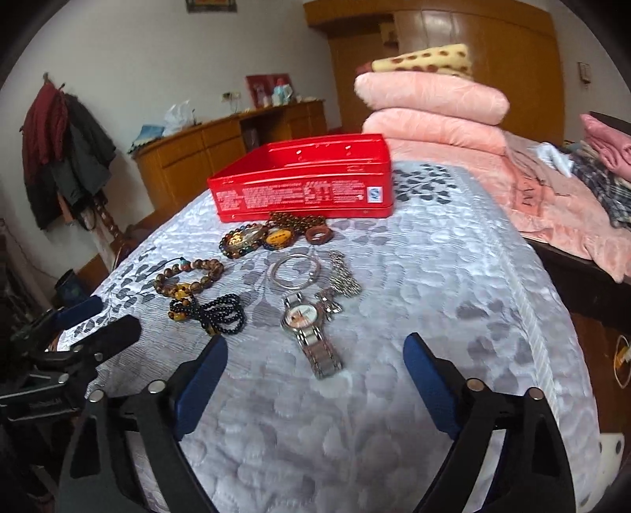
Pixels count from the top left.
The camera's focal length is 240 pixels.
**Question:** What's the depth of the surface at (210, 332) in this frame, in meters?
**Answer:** Estimated at 0.175 meters.

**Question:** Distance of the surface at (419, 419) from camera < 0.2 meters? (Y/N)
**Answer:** Y

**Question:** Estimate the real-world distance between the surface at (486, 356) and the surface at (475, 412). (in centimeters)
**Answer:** About 9.5 centimeters, straight-line.

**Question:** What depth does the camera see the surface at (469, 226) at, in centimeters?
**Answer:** It's 24.1 centimeters away.

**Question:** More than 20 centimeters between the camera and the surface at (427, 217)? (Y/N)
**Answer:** Y

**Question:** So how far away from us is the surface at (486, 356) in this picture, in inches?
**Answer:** It's about 4.8 inches away.

